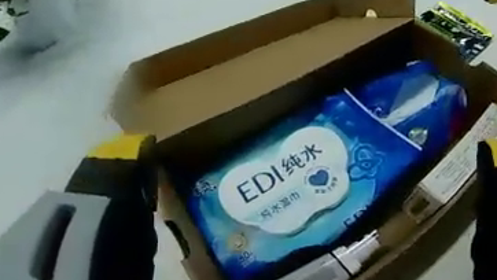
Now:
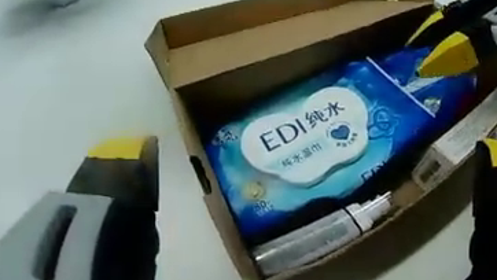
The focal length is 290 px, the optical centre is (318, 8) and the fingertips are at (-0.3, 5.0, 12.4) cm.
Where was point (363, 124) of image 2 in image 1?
[343, 167]
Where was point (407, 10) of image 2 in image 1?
[385, 32]
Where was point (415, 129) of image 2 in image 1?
[399, 166]
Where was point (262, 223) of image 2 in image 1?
[248, 272]
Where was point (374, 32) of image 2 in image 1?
[351, 58]
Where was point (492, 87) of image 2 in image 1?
[483, 107]
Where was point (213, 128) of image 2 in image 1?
[191, 179]
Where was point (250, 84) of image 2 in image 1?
[225, 128]
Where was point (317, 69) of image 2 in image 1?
[293, 106]
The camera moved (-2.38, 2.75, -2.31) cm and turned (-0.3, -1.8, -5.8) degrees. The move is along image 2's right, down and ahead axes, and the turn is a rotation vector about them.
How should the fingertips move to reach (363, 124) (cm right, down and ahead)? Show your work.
Match in image 1: (343, 167)
Lens distortion: too large to triangulate
Depth: about 22.3 cm
Right of the camera: about 3.7 cm
Down from the camera: about 9.6 cm
Offset = (right, down, depth) - fingertips = (3.7, 9.6, 22.3) - (-0.3, 5.0, 12.4) = (4.0, 4.6, 9.9) cm
Would closing now pinch that exact spot? no
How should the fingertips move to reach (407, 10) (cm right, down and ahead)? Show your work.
Match in image 1: (385, 32)
Lens distortion: small
Corrected for the turn = (385, 32) rotated by (0.3, 1.8, 5.8) degrees = (392, 38)
Disparity in y = 38 - 10 = 28 px
Pixels from centre = 38 - 8 = 30 px
Depth = (focal length * move down - pixels from centre * move ahead) / disparity = (290 * 2.75 - 30 * (-2.31)) / 28 = (797.5 - (-69.3)) / 28 = 866.8 / 28 = 31.0 cm
Right of the camera: about 9.8 cm
Down from the camera: about 0.2 cm
Offset = (right, down, depth) - fingertips = (9.8, 0.2, 31.0) - (-0.3, 5.0, 12.4) = (10.1, -4.8, 18.6) cm
Would closing now pinch that exact spot? no
